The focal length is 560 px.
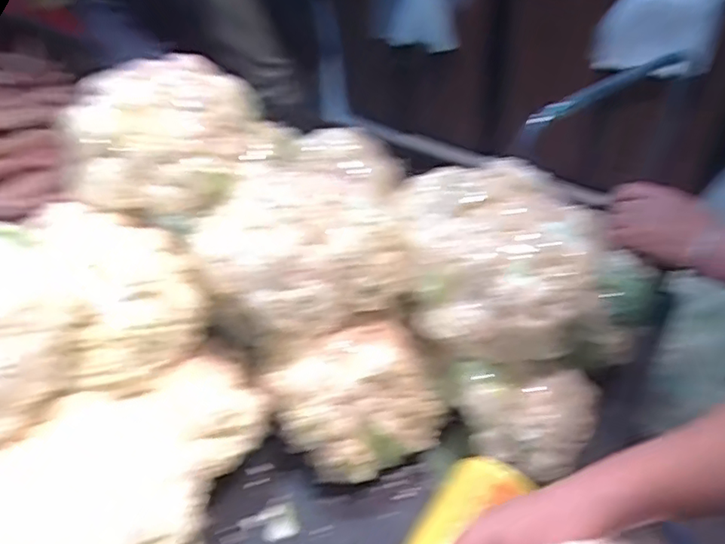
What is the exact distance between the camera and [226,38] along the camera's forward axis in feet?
4.458

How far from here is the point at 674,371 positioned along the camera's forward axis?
3.644 feet

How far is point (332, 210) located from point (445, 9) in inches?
72.12

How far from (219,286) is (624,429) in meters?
0.883

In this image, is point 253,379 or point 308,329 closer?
point 308,329

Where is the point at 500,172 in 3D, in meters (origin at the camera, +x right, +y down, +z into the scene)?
(0.142, -0.103, 0.584)

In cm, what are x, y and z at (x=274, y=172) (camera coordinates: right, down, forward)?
(-9.4, -10.6, 60.6)

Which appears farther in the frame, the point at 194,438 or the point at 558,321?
the point at 194,438

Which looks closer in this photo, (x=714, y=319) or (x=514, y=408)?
(x=514, y=408)

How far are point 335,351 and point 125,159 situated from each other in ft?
0.975

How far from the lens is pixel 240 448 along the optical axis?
1.978 ft

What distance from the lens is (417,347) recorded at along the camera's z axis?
61.9cm

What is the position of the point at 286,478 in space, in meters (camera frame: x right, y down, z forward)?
(-0.090, 0.241, 0.661)

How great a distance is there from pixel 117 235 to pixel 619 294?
1.812 feet

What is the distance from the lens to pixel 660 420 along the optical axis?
110.3 cm

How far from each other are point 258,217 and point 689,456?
1.343 ft

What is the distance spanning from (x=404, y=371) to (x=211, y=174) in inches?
11.40

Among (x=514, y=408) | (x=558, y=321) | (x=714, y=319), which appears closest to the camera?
(x=558, y=321)

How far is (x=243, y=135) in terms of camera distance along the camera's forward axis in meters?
0.656

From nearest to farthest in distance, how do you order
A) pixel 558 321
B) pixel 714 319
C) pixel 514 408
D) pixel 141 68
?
pixel 558 321, pixel 514 408, pixel 141 68, pixel 714 319

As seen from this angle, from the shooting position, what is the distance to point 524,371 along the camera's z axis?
1.925ft

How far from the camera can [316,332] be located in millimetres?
605

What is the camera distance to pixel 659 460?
0.356m
